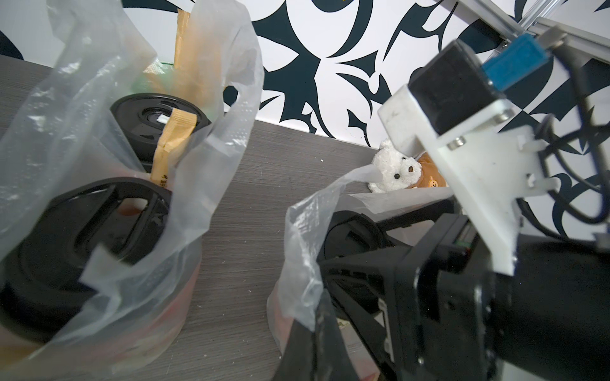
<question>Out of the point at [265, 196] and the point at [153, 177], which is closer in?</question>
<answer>Between the point at [265, 196] and the point at [153, 177], the one that comes first in depth is the point at [153, 177].</answer>
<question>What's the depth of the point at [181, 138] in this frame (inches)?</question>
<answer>The estimated depth of the point at [181, 138] from the camera is 6.0 inches.</answer>
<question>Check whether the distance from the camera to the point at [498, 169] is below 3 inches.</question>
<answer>Nope.</answer>
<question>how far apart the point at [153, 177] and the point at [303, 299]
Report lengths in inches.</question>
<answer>A string stretched from the point at [153, 177] to the point at [303, 299] would measure 5.5 inches.</answer>
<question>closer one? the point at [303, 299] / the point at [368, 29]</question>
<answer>Of the point at [368, 29] and the point at [303, 299], the one nearer the lens is the point at [303, 299].</answer>
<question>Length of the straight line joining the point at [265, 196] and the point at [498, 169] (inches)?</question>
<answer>The estimated distance from the point at [498, 169] to the point at [265, 196] is 14.3 inches.</answer>
